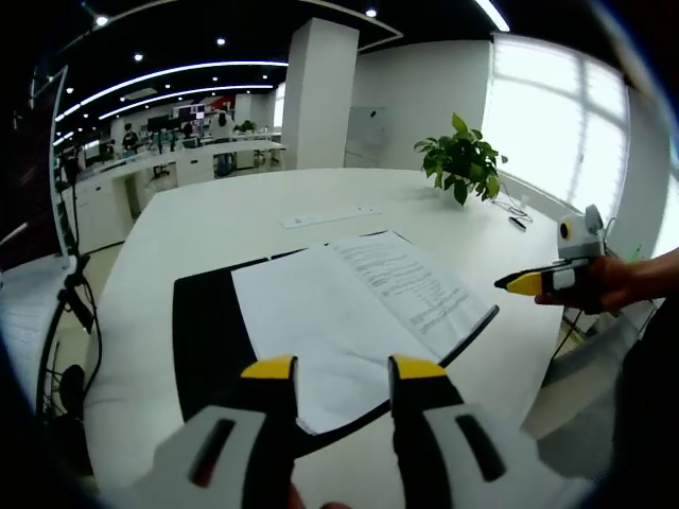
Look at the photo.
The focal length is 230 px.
What distance separates the surface at (316, 382) from the surface at (314, 129)? 2.903 m.
Say the depth of the surface at (314, 129). 2.521 m.
Measure how far the surface at (324, 84) and the surface at (405, 350) are from each other. 3.001 m.
Compare the depth of the surface at (405, 350) and the surface at (212, 261). Which is farther? The surface at (212, 261).
Measure the surface at (178, 205) to the surface at (325, 308), straight line. 0.656 m.
Of the surface at (316, 382) and the surface at (324, 84), which one is farther from the camera? The surface at (324, 84).
I'd like the distance from the camera to the surface at (325, 308). 0.304 m.
